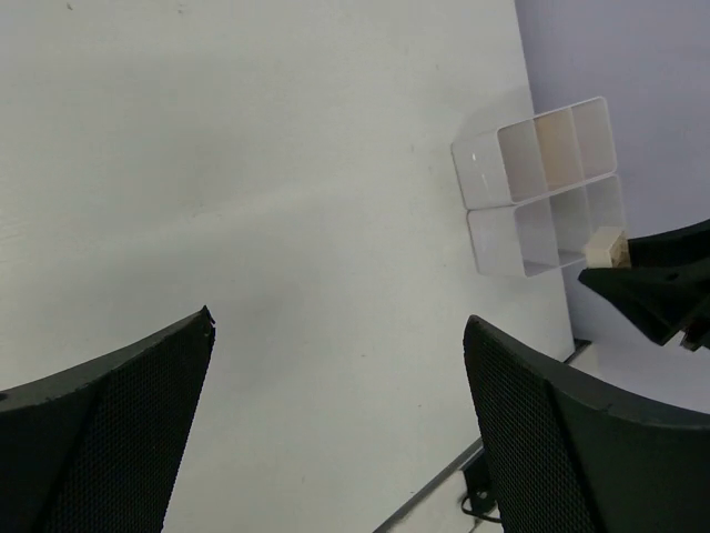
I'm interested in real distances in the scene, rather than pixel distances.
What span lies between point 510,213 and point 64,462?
0.519 metres

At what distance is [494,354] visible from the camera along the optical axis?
0.381 feet

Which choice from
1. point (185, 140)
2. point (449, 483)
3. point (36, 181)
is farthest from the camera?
point (449, 483)

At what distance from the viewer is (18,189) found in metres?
0.293

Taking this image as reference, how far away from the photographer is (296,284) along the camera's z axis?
42.5cm

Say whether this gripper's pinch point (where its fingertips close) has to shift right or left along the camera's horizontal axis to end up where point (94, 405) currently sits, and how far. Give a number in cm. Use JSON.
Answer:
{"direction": "left", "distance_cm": 4.4}

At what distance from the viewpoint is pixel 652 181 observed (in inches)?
24.64

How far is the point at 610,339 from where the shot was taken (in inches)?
29.98

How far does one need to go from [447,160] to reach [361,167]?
0.475ft

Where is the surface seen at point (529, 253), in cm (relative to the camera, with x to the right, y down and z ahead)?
(23.5, -2.1, 57.6)

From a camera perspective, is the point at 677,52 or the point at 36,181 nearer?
the point at 36,181

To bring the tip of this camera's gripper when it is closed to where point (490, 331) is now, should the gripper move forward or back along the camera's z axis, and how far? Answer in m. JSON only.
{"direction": "back", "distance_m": 0.025}

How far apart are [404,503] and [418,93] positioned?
49.1 cm

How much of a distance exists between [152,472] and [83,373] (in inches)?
1.28

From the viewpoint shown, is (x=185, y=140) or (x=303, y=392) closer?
(x=185, y=140)

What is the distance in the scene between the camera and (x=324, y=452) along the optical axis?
0.444 metres

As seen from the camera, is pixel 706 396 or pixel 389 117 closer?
pixel 389 117

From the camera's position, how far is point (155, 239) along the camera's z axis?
1.135ft

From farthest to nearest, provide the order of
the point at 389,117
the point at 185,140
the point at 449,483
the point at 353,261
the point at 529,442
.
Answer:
1. the point at 449,483
2. the point at 389,117
3. the point at 353,261
4. the point at 185,140
5. the point at 529,442

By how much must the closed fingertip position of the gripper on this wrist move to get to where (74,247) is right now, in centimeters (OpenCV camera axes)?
(-19.7, -3.4, 16.3)

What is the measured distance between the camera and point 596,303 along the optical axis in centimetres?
75.3

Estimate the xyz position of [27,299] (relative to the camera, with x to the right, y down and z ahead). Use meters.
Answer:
(-0.225, 0.021, 0.296)

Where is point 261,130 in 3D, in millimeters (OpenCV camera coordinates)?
(-85, -128, 401)

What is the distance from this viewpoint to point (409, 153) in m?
0.516

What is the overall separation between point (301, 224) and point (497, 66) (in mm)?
409

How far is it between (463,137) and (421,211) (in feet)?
0.433

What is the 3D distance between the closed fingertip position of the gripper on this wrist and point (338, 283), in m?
0.305
